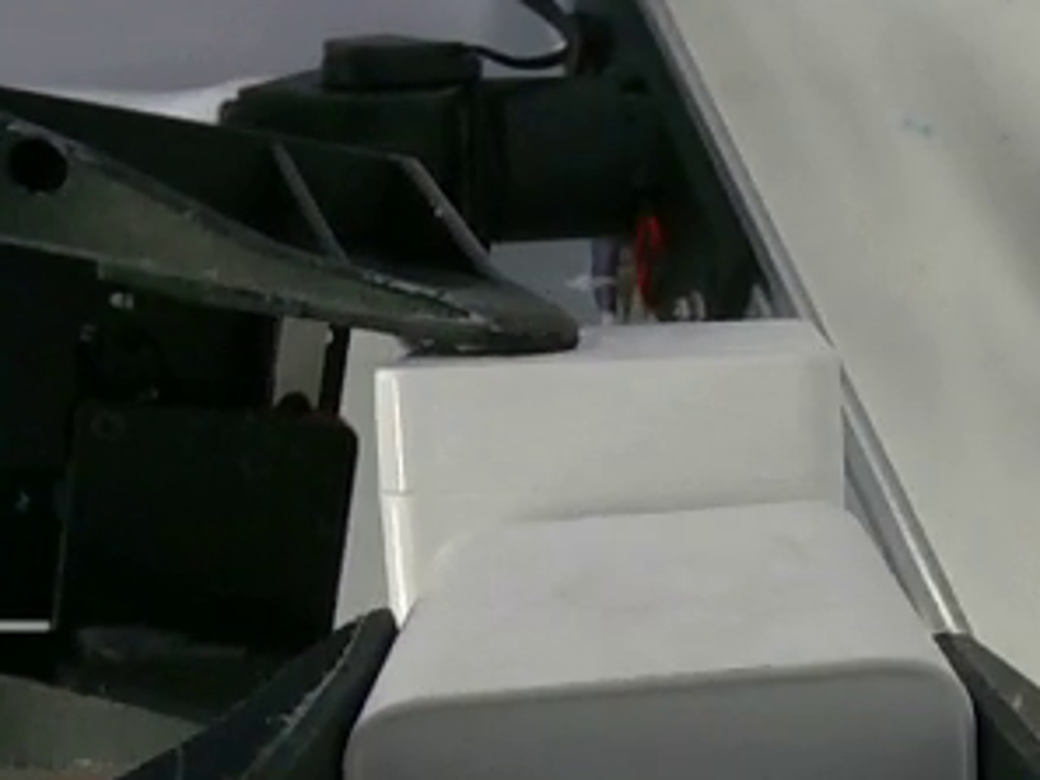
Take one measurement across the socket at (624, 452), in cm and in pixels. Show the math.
Physical size ~ 5.9 cm
Endpoints: (379, 493), (842, 416)
Size in pixels = sqrt((842 - 379)**2 + (493 - 416)**2) = 469 px
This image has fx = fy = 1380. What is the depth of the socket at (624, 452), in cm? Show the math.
Distance from the camera = focal length * physical size / size in pixels = 1380 * 5.9 / 469 = 17.4 cm
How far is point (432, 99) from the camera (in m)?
0.465
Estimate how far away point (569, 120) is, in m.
0.502
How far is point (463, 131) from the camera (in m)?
0.477
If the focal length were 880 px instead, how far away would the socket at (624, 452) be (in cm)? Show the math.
Distance from the camera = focal length * physical size / size in pixels = 880 * 5.9 / 469 = 11.1 cm
